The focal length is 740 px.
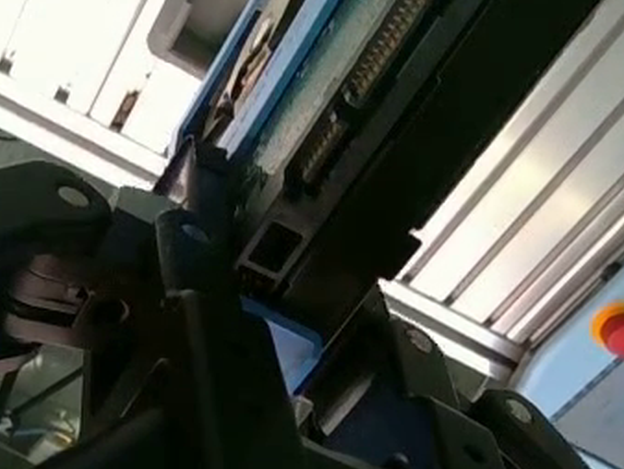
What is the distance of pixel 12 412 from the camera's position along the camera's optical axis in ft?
4.15

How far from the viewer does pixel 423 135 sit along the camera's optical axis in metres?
0.12

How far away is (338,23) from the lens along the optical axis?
13.2 centimetres

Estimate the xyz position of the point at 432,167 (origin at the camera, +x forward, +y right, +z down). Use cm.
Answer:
(11.9, 1.9, -1.0)

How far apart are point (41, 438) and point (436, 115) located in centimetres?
178.1

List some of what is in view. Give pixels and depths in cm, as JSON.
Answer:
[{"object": "disk", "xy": [408, 28], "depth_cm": 11.1}]

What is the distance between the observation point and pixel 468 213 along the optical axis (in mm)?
538

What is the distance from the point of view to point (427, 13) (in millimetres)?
109

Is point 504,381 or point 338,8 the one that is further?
point 504,381

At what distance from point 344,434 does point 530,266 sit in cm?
46.9

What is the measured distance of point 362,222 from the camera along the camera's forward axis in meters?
0.12

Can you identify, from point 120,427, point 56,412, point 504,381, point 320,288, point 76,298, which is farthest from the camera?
point 56,412

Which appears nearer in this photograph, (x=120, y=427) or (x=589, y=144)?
(x=120, y=427)

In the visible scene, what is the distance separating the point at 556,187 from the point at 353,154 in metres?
0.45

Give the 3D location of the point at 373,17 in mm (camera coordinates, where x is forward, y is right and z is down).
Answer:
(116, 9, -33)

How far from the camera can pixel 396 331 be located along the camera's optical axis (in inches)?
4.99

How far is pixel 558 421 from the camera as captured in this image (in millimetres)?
597
